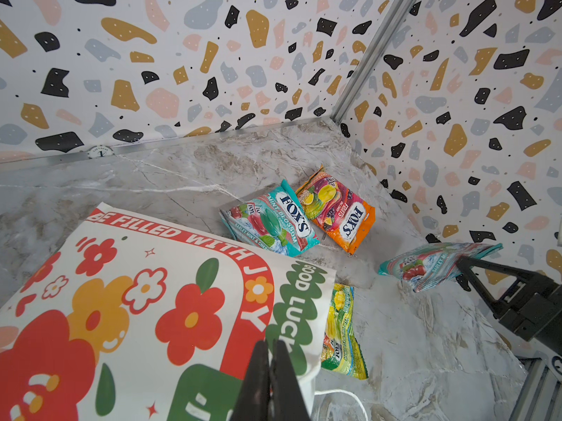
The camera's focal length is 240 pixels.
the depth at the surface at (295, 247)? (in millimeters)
420 mm, roughly.
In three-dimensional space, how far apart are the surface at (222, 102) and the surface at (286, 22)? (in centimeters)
About 18.1 cm apart.
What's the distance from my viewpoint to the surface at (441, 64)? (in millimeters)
Around 535 mm.
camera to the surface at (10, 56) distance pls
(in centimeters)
Roughly 28.6 cm from the viewpoint.
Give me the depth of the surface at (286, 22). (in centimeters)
Its depth is about 44.9 cm.
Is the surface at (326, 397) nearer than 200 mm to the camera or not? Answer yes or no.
no
